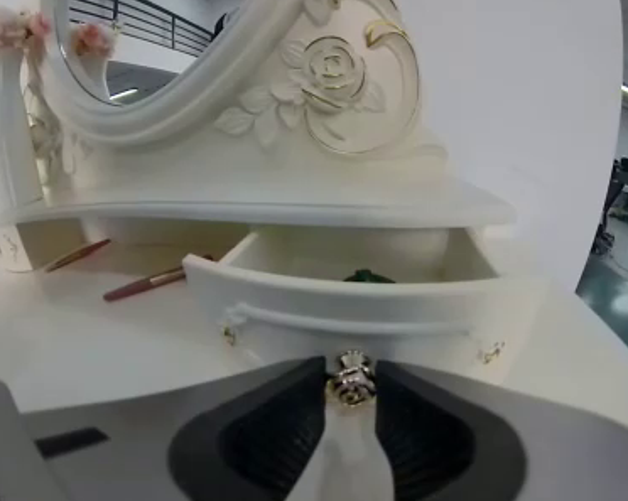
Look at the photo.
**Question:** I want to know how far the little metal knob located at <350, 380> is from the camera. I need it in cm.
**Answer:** roughly 10.1 cm

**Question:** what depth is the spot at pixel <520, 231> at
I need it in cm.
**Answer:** roughly 25.6 cm

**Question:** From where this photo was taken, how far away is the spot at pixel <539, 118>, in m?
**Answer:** roughly 0.196 m

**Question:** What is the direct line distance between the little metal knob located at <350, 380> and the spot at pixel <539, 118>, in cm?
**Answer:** roughly 32.4 cm

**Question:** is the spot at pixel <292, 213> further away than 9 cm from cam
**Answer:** yes

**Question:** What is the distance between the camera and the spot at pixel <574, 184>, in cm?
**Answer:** roughly 22.0 cm

